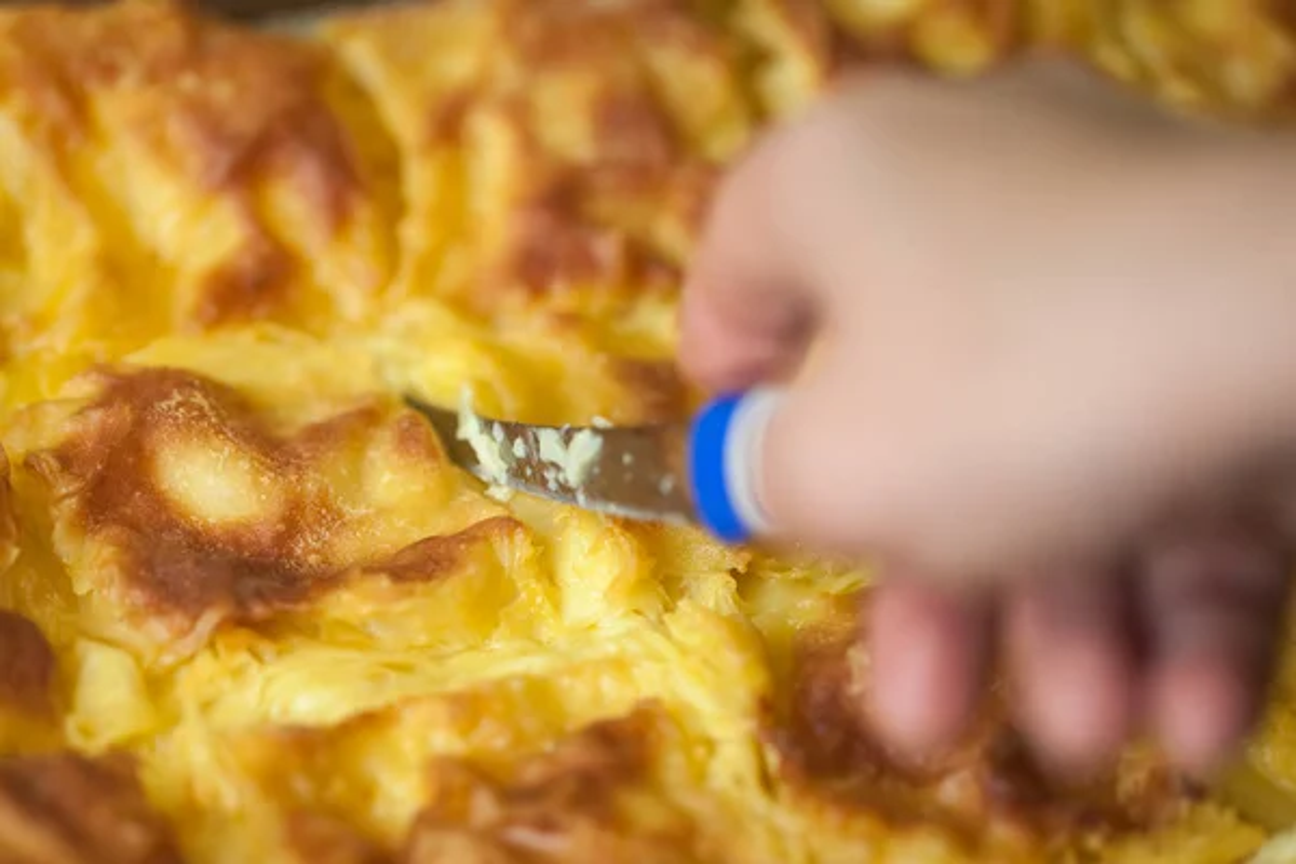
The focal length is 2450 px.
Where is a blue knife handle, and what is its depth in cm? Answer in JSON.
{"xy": [731, 463], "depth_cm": 35.1}
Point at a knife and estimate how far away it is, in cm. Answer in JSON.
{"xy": [625, 463], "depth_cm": 39.9}
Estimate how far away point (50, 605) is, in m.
0.437
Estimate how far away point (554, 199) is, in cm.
53.3
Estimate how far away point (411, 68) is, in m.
0.558
